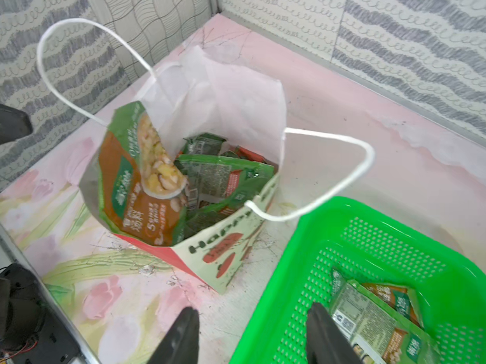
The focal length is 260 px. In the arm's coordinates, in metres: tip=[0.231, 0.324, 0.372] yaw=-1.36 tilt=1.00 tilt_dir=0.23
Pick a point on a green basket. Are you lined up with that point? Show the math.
Green basket: pixel (345, 236)
Spot straight below the gripper: (256, 330)
Gap right in the image ≈ 0.147 m
Gap up in the image ≈ 0.129 m
Image right, in the arm's axes = (cos(yaw), sin(yaw)) = (cos(-1.36), sin(-1.36)) = (0.209, -0.978)
Image up, in the arm's axes = (-sin(yaw), cos(yaw)) = (0.978, 0.209)
Move = gap right * image right + gap up * image up = 0.147 * (0.209, -0.978) + 0.129 * (0.978, 0.209) = (0.157, -0.117) m
Target = tip + move = (0.231, 0.324) + (0.157, -0.117) = (0.388, 0.207) m
Length of the move = sqrt(0.157^2 + (-0.117)^2) = 0.196 m
Lined up (within 0.02 m)? 0.196 >= 0.02, so no
